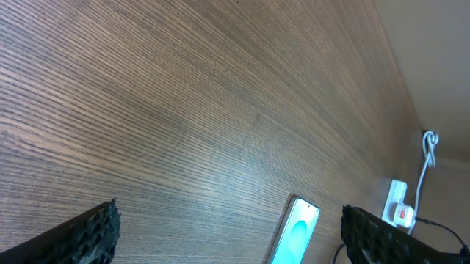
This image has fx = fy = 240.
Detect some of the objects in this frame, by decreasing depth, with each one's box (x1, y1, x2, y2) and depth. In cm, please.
1. white cable: [407, 131, 439, 235]; 74.5 cm
2. white power strip: [381, 180, 408, 227]; 58.0 cm
3. white plug adapter: [394, 203, 414, 228]; 53.8 cm
4. smartphone: [266, 196, 320, 264]; 30.5 cm

